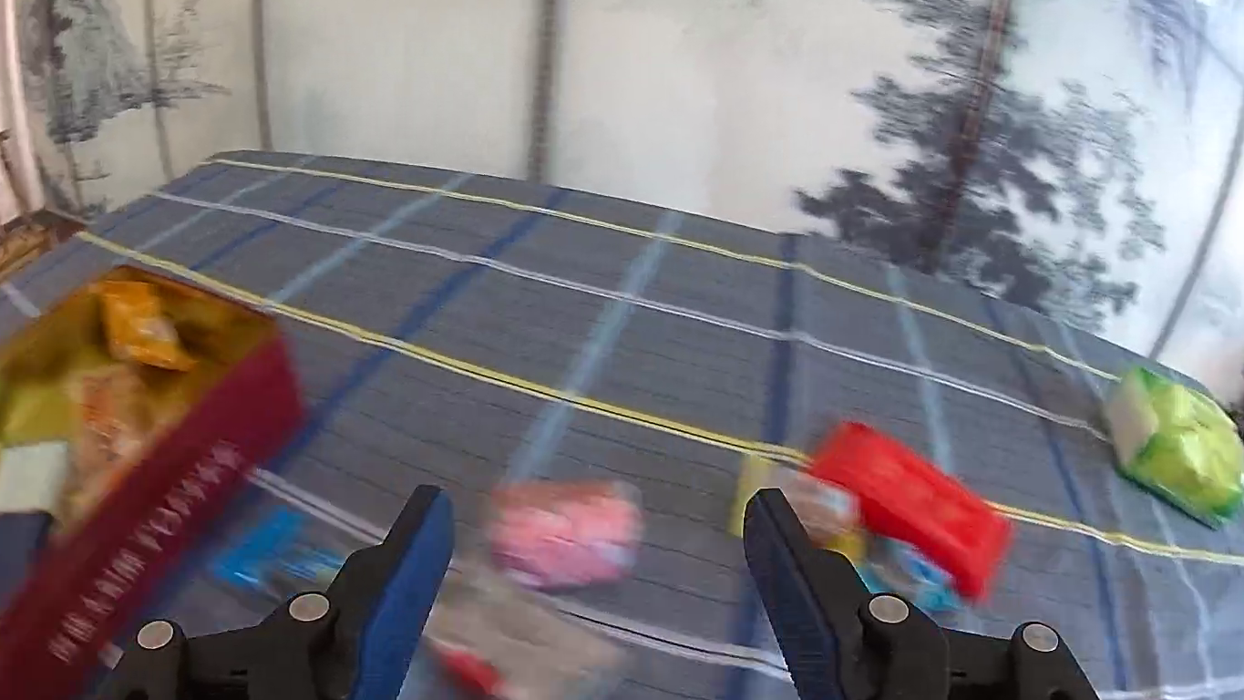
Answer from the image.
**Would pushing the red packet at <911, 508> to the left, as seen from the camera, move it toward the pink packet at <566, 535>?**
Yes

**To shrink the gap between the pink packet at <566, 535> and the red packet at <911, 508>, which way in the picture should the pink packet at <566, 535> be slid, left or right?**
Right

